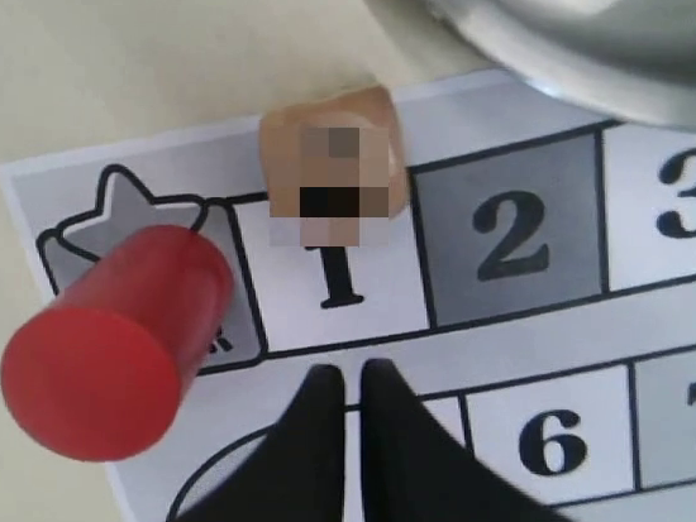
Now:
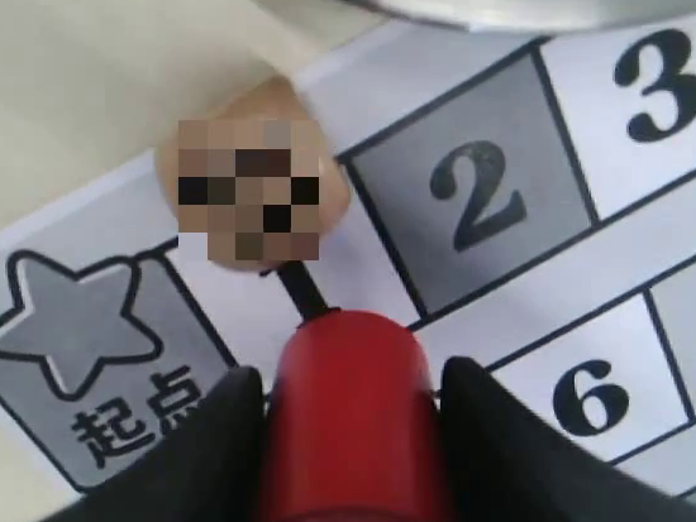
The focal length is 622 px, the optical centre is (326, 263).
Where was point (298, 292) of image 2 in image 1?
[333, 272]
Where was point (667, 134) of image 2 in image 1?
[690, 235]
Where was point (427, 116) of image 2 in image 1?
[490, 158]
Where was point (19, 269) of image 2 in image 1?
[110, 180]
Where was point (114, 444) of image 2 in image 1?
hidden
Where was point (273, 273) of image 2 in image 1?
[317, 250]
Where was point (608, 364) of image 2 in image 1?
[577, 418]
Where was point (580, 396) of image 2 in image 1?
[545, 438]
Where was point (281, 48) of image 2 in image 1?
[388, 64]
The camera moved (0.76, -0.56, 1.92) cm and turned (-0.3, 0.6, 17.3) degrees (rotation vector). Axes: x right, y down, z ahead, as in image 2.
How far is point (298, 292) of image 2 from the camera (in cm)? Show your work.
In image 1: (333, 272)
Lens distortion: small
With the camera's turn undone = (333, 272) rotated by (0.3, -0.6, -17.3) degrees = (328, 267)
Disparity in x = 328 - 298 = 30 px
Pixels from centre = 328 - 326 = 2 px
Depth = (focal length * move right - pixels from centre * move ahead) / disparity = (622 * 0.76 - 2 * 1.92) / 30 = (472.72 - 3.84) / 30 = 468.88 / 30 = 15.6 cm
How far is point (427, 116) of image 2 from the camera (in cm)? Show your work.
In image 1: (490, 158)
Lens distortion: small
With the camera's turn undone = (490, 158) rotated by (0.3, -0.6, -17.3) degrees = (444, 112)
Disparity in x = 444 - 427 = 17 px
Pixels from centre = 444 - 326 = 118 px
Depth = (focal length * move right - pixels from centre * move ahead) / disparity = (622 * 0.76 - 118 * 1.92) / 17 = (472.72 - 226.56) / 17 = 246.16 / 17 = 14.5 cm
